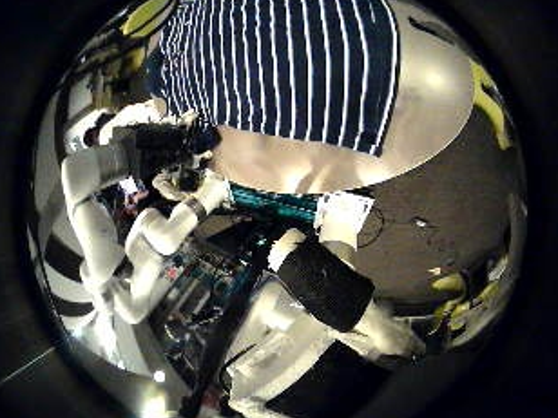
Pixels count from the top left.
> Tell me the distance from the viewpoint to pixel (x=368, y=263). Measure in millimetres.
Approximately 1467mm.
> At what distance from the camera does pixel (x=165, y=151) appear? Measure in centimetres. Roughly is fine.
Approximately 20cm.
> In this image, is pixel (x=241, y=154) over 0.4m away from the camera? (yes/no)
No.
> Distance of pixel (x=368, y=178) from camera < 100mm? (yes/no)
No.
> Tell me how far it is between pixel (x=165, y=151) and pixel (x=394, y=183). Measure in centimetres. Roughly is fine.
Approximately 124cm.
